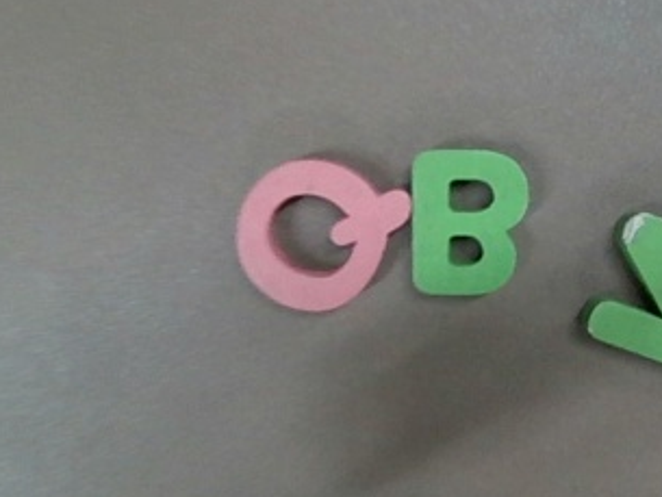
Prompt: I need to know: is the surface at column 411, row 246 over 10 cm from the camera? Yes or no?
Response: Yes.

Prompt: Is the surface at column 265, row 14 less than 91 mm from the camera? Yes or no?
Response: No.

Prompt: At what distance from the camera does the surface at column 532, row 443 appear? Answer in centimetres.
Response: 18.9 cm.

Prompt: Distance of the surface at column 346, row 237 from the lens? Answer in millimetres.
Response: 183 mm.

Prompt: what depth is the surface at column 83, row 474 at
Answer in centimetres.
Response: 21.1 cm.

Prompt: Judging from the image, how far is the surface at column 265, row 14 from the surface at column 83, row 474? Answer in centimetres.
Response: 11.6 cm.

